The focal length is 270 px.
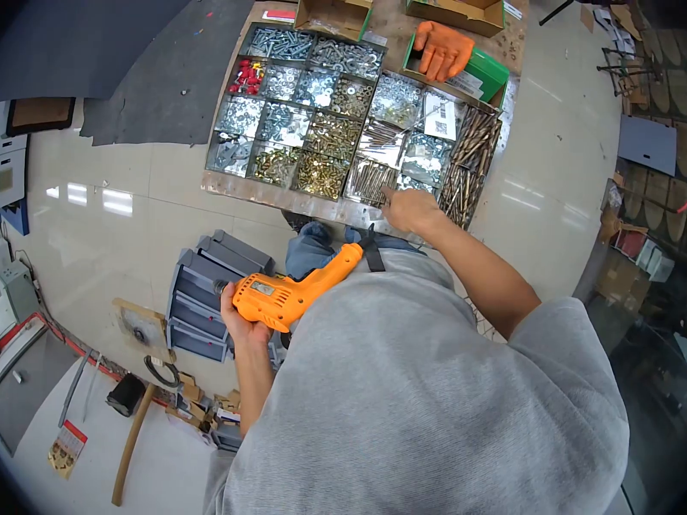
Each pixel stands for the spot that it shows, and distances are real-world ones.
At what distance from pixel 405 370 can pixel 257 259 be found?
1.151m

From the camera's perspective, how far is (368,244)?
0.493 m

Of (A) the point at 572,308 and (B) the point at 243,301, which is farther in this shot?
(B) the point at 243,301

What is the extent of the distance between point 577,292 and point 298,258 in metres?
2.271

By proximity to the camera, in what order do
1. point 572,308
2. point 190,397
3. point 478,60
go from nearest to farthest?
1. point 572,308
2. point 478,60
3. point 190,397

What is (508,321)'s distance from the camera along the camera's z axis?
320mm

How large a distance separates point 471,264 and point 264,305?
322 mm

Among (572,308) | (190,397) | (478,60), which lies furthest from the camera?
(190,397)

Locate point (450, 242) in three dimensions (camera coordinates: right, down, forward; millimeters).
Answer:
(159, -22, 374)

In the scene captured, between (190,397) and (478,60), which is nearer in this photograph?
(478,60)

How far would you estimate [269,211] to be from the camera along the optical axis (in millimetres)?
1222

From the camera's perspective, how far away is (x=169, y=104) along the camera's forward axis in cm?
101.0

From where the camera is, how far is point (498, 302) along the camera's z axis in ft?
1.058

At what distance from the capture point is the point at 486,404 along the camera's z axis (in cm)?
15.5

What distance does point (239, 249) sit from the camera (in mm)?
1222

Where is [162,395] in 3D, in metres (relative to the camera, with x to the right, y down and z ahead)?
(-1.689, 1.292, 1.785)

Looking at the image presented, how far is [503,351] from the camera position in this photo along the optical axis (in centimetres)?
20.3

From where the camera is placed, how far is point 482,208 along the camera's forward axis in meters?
3.242

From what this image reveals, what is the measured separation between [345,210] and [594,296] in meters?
2.267

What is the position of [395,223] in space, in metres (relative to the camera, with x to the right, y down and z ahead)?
(0.092, -0.059, 0.460)

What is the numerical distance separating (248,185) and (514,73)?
0.731 m

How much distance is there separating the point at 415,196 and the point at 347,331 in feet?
0.933
